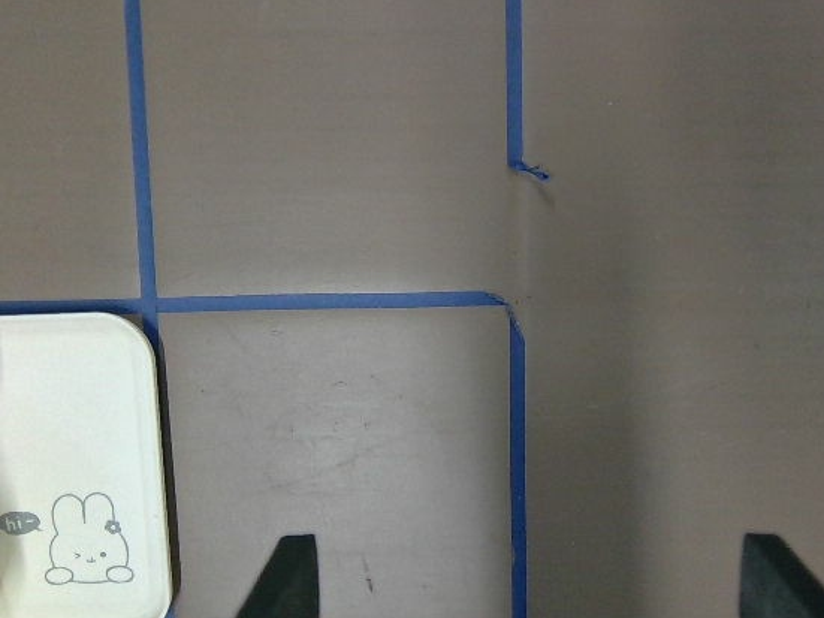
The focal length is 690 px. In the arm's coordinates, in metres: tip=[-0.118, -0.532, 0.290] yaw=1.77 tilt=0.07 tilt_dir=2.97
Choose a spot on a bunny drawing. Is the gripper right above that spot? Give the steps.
Bunny drawing: pixel (87, 546)
Going straight down, the gripper lands at: (493, 364)
Offset right in the picture ≈ -0.277 m
Offset up in the picture ≈ -0.118 m
Picture right, in the arm's axes = (cos(yaw), sin(yaw)) = (cos(1.77), sin(1.77)) = (-0.198, 0.980)
Picture up, in the arm's axes = (-sin(yaw), cos(yaw)) = (-0.980, -0.198)
Move = offset right × picture right + offset up × picture up = -0.277 × (-0.198, 0.980) + (-0.118) × (-0.980, -0.198) = (0.170, -0.248) m
New position = tip + move = (-0.118, -0.532) + (0.170, -0.248) = (0.052, -0.780) m
Distance to move = √(0.170² + (-0.248)²) = 0.301 m
Lined up (within 0.02 m)? 0.301 ≥ 0.02, so no
